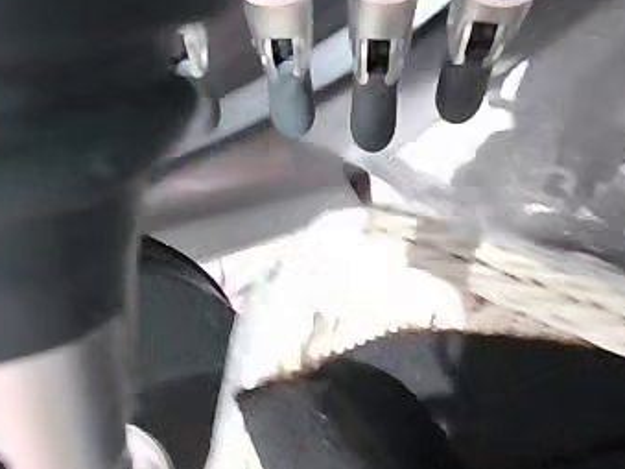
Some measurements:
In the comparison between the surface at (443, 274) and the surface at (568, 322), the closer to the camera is the surface at (568, 322).
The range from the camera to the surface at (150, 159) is 0.060 m.
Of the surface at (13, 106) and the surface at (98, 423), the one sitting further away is the surface at (98, 423).
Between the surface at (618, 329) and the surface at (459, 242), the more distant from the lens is the surface at (459, 242).
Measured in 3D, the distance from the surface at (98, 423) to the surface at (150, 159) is 0.036 m.
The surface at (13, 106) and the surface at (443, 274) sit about 0.169 m from each other.
